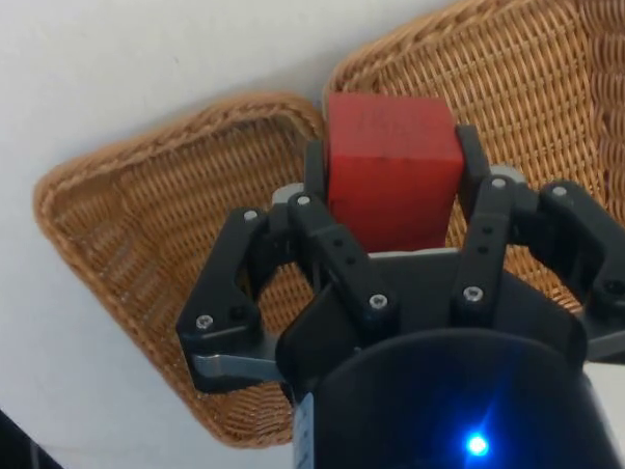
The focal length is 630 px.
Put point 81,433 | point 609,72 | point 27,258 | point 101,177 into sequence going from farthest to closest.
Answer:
point 81,433, point 27,258, point 101,177, point 609,72

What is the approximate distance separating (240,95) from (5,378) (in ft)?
1.292

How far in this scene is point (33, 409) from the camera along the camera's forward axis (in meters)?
0.614

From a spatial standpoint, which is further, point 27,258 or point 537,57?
point 27,258

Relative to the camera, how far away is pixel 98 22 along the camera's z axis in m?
0.397

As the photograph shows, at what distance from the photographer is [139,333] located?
18.39 inches

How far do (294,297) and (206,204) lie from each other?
108mm

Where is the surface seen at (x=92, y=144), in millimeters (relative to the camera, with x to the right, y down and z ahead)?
(-153, -63, 446)

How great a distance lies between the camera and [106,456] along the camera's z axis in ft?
2.154

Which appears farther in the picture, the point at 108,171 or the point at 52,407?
the point at 52,407

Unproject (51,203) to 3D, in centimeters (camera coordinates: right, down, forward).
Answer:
(-16.2, -1.9, 39.6)

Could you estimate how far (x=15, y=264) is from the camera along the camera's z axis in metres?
0.509

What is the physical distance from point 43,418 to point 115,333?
0.490ft

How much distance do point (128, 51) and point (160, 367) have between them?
23.3 centimetres

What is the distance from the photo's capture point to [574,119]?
1.397ft

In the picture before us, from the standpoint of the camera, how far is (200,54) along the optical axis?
1.338ft

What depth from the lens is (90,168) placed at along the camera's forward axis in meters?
0.385
